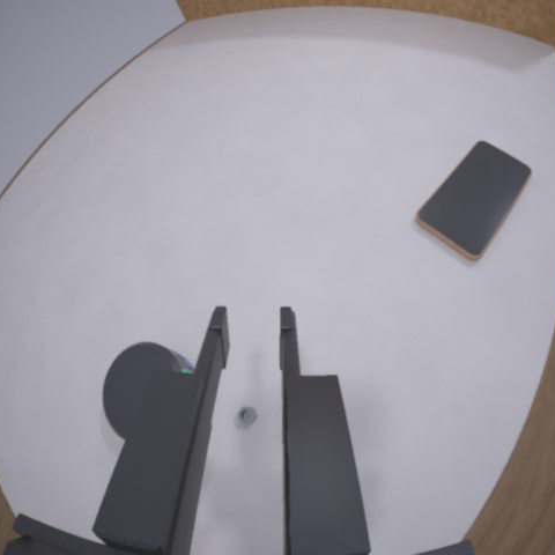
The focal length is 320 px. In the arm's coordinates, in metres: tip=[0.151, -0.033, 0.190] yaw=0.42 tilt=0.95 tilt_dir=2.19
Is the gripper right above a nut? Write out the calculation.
Nut: pixel (252, 415)
Where the gripper would land if lowered vertically: (299, 369)
Gap right in the picture ≈ -0.034 m
Gap up in the picture ≈ -0.035 m
Picture right, in the arm's axes = (cos(yaw), sin(yaw)) = (cos(0.42), sin(0.42)) = (0.913, 0.408)
Picture up, in the arm's axes = (-sin(yaw), cos(yaw)) = (-0.408, 0.913)
Move = gap right × picture right + gap up × picture up = -0.034 × (0.913, 0.408) + (-0.035) × (-0.408, 0.913) = (-0.017, -0.046) m
Target = tip + move = (0.151, -0.033) + (-0.017, -0.046) = (0.134, -0.079) m
Length of the move = √((-0.017)² + (-0.046)²) = 0.049 m
Lined up (within 0.02 m)? 0.049 ≥ 0.02, so no
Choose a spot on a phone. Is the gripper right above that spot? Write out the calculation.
Phone: pixel (474, 200)
Where the gripper would land if lowered vertically: (299, 369)
Gap right in the picture ≈ 0.170 m
Gap up in the picture ≈ 0.129 m
Picture right, in the arm's axes = (cos(yaw), sin(yaw)) = (cos(0.42), sin(0.42)) = (0.913, 0.408)
Picture up, in the arm's axes = (-sin(yaw), cos(yaw)) = (-0.408, 0.913)
Move = gap right × picture right + gap up × picture up = 0.170 × (0.913, 0.408) + 0.129 × (-0.408, 0.913) = (0.103, 0.187) m
Target = tip + move = (0.151, -0.033) + (0.103, 0.187) = (0.254, 0.154) m
Length of the move = √(0.103² + 0.187²) = 0.213 m
Lined up (within 0.02 m)? 0.213 ≥ 0.02, so no
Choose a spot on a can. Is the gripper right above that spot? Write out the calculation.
Can: pixel (134, 380)
Where the gripper would land if lowered vertically: (299, 369)
Gap right in the picture ≈ -0.125 m
Gap up in the picture ≈ -0.014 m
Picture right, in the arm's axes = (cos(yaw), sin(yaw)) = (cos(0.42), sin(0.42)) = (0.913, 0.408)
Picture up, in the arm's axes = (-sin(yaw), cos(yaw)) = (-0.408, 0.913)
Move = gap right × picture right + gap up × picture up = -0.125 × (0.913, 0.408) + (-0.014) × (-0.408, 0.913) = (-0.108, -0.064) m
Target = tip + move = (0.151, -0.033) + (-0.108, -0.064) = (0.043, -0.097) m
Length of the move = √((-0.108)² + (-0.064)²) = 0.126 m
Lined up (within 0.02 m)? 0.126 ≥ 0.02, so no
